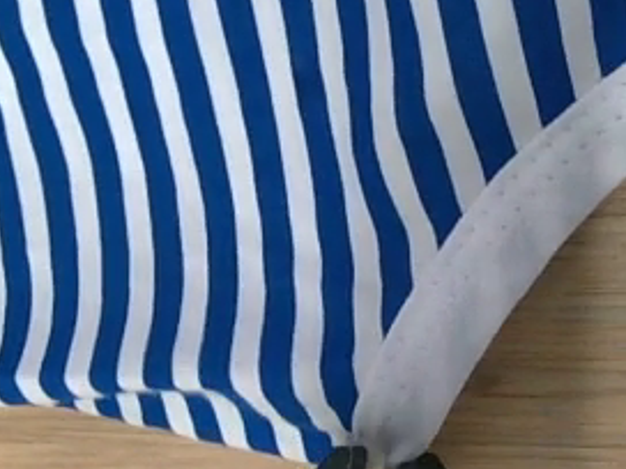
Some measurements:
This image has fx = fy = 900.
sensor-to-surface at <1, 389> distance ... 169 millimeters
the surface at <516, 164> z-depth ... 126 millimeters
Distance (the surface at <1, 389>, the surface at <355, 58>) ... 90 millimeters
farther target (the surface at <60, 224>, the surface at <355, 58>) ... The surface at <60, 224>
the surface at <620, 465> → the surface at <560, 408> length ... 14 millimeters
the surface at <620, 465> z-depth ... 137 millimeters
